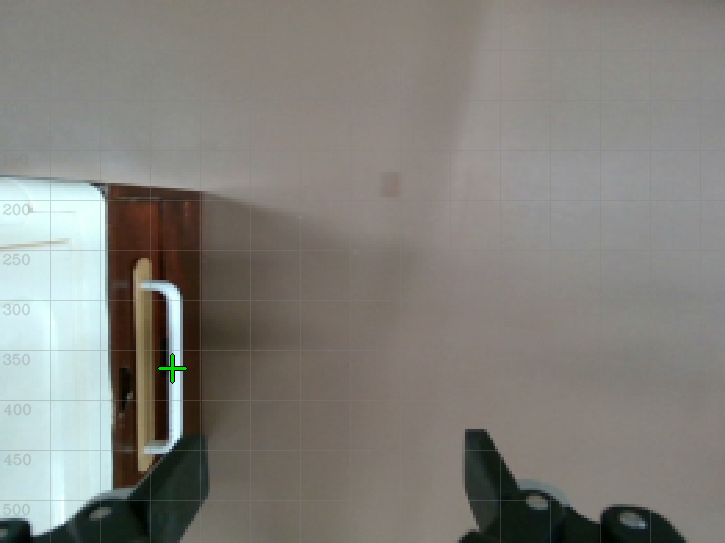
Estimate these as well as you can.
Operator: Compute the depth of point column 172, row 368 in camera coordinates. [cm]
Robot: 41.1
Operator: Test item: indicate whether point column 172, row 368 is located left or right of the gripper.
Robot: left
